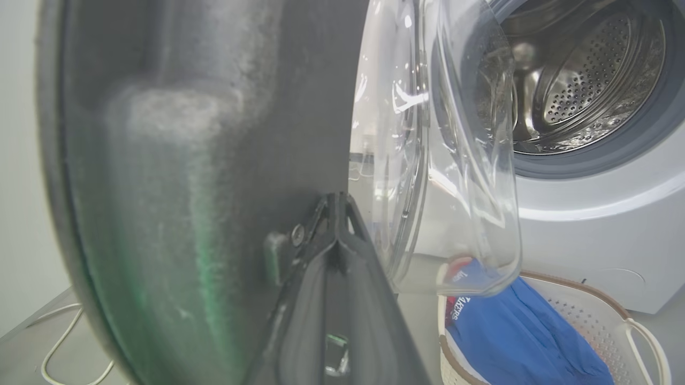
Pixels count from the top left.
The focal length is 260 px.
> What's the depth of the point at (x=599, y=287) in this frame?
52.4 cm.
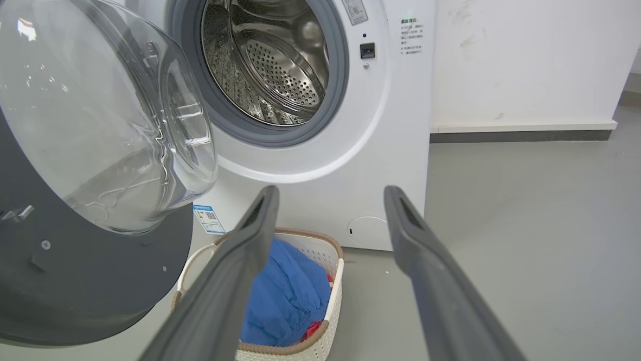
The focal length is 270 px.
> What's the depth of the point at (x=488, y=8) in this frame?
78.4 cm.
